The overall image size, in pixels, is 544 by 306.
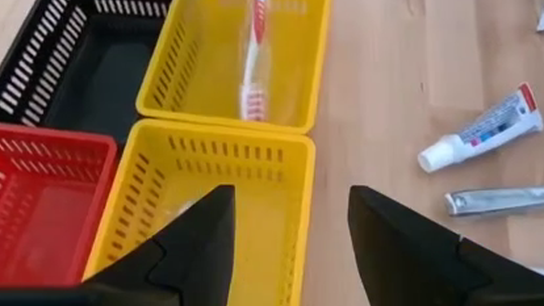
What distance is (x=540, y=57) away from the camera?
342 mm

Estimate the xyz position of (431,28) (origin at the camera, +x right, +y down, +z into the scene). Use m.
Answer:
(0.134, -0.105, 0.357)

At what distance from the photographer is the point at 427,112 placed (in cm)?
32.3

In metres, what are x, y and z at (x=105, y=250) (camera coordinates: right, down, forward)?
(-0.092, 0.054, 0.234)

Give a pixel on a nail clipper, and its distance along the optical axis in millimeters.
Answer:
[502, 198], 283 millimeters

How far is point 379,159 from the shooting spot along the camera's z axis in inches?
12.14

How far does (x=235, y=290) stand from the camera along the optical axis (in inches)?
10.68

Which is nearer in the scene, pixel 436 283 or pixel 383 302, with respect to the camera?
pixel 436 283

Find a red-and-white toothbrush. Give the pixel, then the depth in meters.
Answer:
(255, 19), 0.301 meters

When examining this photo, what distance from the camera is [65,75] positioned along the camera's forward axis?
0.343 m

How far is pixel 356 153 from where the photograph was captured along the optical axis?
0.311 meters

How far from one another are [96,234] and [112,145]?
0.054 metres

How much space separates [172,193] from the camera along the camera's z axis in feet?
0.975

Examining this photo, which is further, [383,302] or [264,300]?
[264,300]

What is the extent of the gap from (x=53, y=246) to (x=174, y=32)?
171 mm

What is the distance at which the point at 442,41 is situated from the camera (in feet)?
1.152

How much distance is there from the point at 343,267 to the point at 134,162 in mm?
147

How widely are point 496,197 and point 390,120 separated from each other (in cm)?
8.7

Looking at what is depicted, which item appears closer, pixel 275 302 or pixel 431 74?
pixel 275 302
